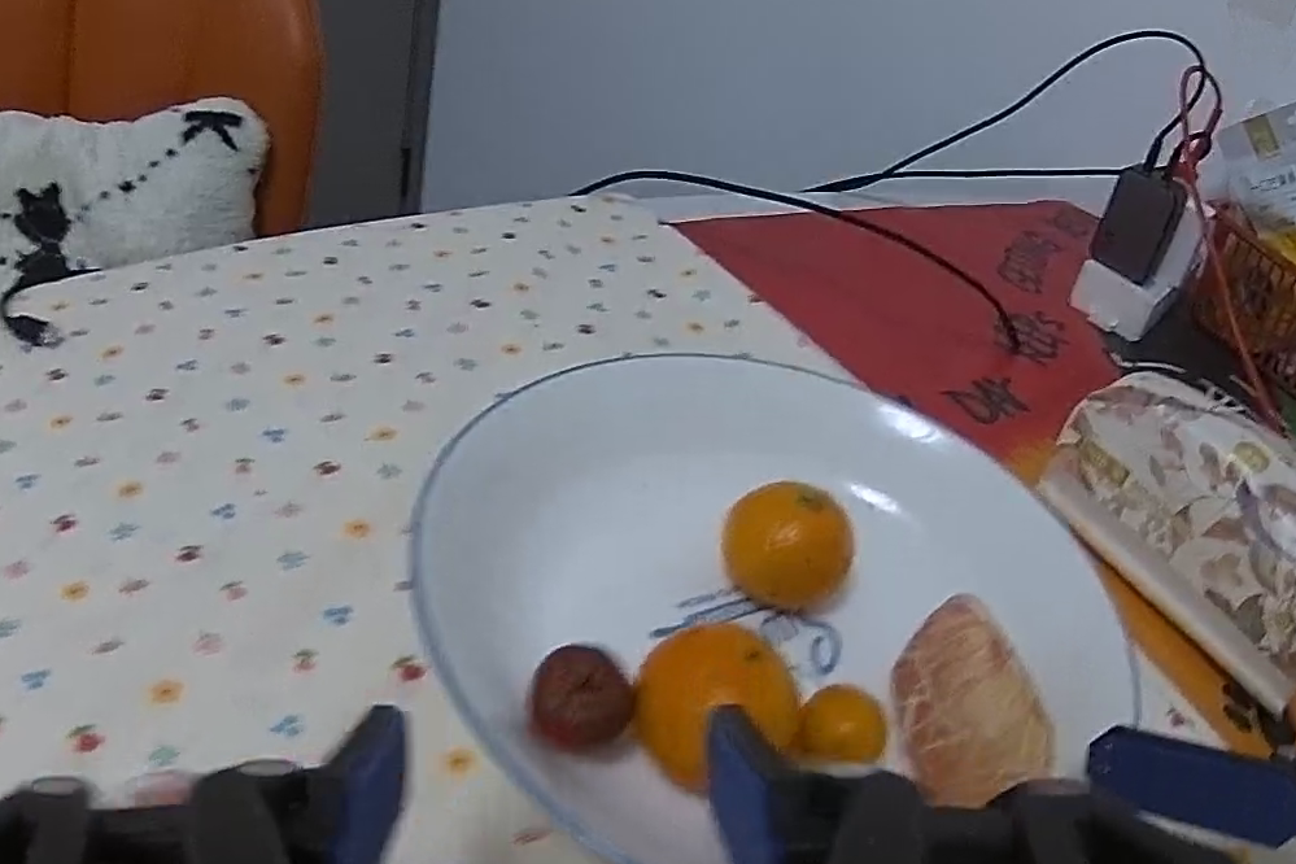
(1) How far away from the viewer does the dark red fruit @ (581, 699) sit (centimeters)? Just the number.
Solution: 22.2
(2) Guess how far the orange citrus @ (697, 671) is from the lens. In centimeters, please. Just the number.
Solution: 22.3
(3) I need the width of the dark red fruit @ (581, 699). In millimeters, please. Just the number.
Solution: 25
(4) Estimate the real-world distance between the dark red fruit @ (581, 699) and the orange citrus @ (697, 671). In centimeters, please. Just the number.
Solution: 2.8
